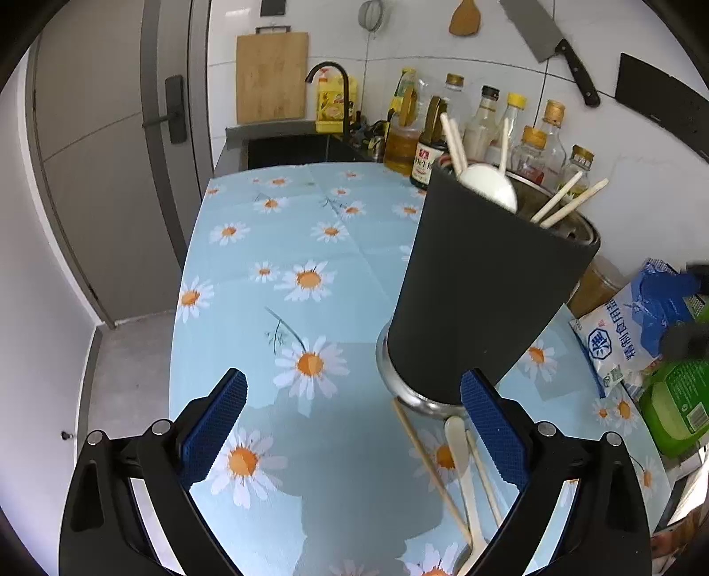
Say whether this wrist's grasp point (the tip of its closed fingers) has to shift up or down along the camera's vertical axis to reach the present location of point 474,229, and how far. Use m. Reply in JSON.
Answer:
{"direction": "up", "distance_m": 0.063}

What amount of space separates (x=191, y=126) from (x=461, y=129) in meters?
0.923

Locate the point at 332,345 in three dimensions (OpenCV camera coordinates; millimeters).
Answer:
(-21, 43, 236)

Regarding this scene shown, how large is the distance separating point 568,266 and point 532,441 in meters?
0.079

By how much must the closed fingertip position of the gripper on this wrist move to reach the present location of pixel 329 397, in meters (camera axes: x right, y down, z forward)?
(-0.020, 0.043, 0.069)

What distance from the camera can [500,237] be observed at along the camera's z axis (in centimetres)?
9.9

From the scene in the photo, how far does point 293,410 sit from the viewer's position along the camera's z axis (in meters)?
0.189

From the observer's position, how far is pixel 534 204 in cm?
15.6

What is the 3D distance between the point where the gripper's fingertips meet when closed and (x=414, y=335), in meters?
0.054

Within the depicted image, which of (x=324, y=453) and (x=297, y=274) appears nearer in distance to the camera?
(x=324, y=453)

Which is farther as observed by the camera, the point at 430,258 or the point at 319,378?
the point at 319,378

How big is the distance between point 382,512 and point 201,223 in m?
0.430

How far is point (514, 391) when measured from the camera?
0.212 meters

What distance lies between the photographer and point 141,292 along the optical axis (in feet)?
3.666

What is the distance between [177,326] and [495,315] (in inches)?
10.57

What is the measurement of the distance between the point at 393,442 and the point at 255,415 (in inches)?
4.11

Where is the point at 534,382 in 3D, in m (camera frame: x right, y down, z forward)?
(0.174, 0.084, 0.218)

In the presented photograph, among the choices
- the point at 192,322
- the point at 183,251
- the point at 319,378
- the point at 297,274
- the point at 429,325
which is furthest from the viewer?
the point at 183,251

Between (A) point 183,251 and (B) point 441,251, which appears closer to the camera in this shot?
(B) point 441,251

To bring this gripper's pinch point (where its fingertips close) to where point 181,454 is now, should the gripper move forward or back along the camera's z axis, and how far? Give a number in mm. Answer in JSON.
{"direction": "back", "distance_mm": 74}

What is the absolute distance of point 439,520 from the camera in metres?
0.133

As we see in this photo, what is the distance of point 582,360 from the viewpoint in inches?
9.38

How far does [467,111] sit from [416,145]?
147mm

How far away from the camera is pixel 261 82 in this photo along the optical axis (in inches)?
27.38

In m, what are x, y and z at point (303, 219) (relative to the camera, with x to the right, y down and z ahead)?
(-0.077, -0.112, 0.385)

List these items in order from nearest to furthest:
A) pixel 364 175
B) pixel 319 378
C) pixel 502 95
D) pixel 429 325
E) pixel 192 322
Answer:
1. pixel 429 325
2. pixel 319 378
3. pixel 192 322
4. pixel 502 95
5. pixel 364 175

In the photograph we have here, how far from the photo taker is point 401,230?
0.387 meters
